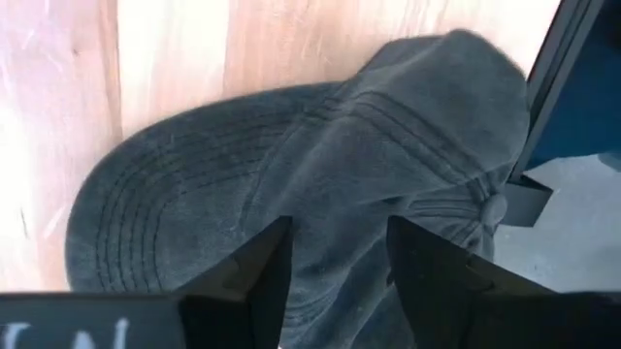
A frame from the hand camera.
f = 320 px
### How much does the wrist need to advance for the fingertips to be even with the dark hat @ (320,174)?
Still 2.9 cm.

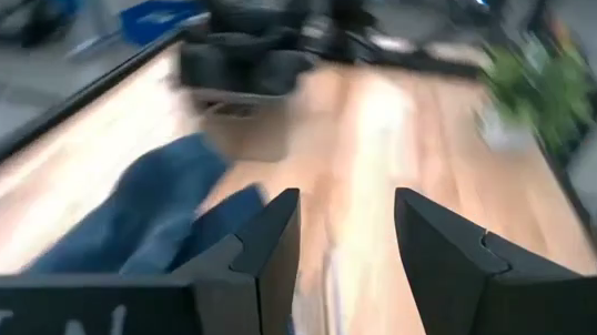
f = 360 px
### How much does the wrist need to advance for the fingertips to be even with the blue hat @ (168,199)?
Still 11.6 cm.

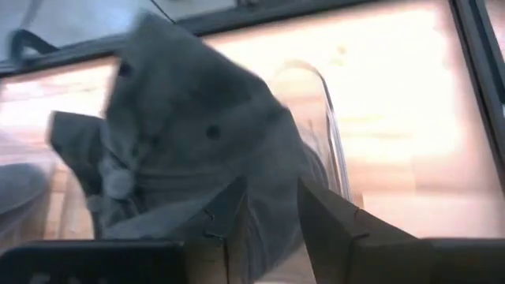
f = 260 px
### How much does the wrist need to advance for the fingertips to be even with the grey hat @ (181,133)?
Still 9.1 cm.

